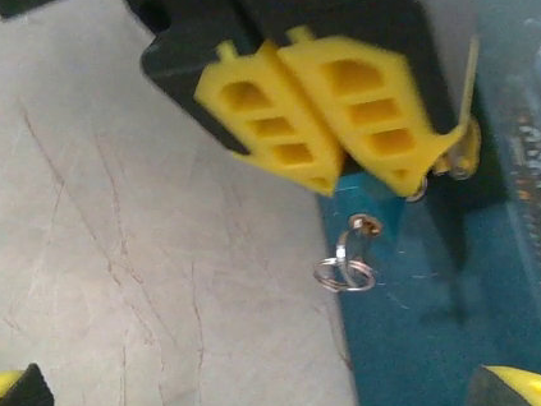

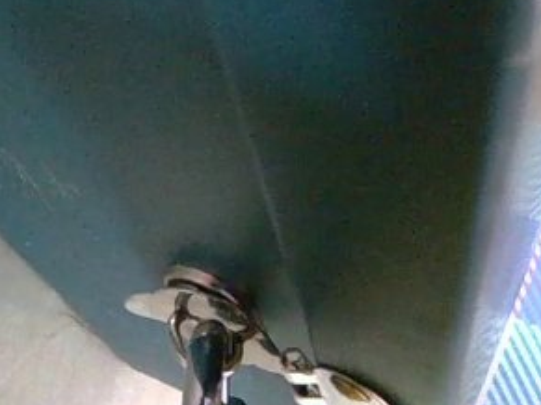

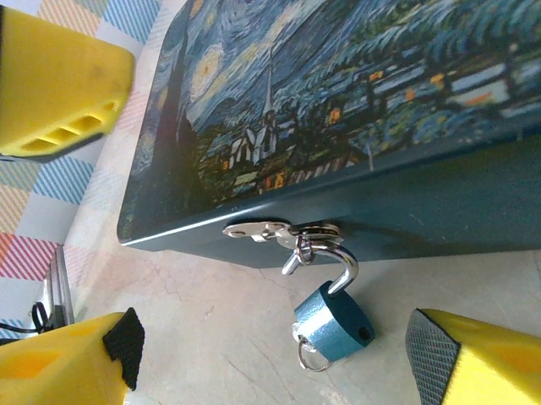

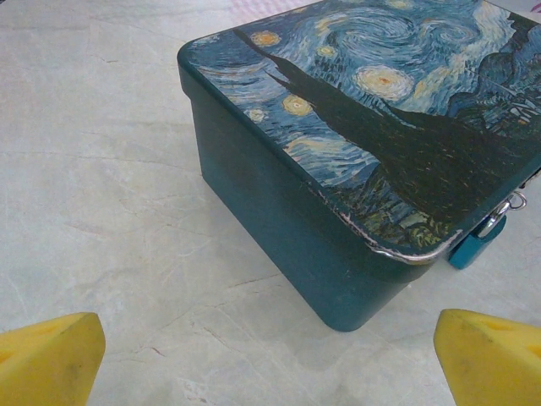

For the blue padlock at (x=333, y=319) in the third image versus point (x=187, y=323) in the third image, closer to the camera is the blue padlock at (x=333, y=319) in the third image.
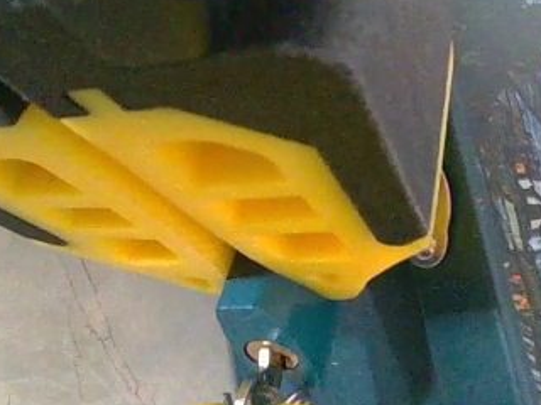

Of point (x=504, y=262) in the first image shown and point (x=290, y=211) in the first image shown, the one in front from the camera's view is point (x=504, y=262) in the first image shown.
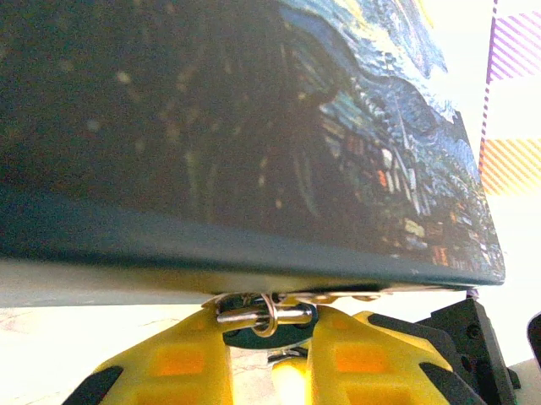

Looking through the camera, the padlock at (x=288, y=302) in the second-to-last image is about 0.096 m away.
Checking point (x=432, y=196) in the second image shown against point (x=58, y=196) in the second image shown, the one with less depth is point (x=432, y=196) in the second image shown.
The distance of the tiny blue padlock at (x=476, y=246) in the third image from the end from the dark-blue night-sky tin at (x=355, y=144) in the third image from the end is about 0.091 m.
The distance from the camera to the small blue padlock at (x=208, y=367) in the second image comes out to 0.089 m.
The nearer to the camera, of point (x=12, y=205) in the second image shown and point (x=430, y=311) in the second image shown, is point (x=430, y=311) in the second image shown.
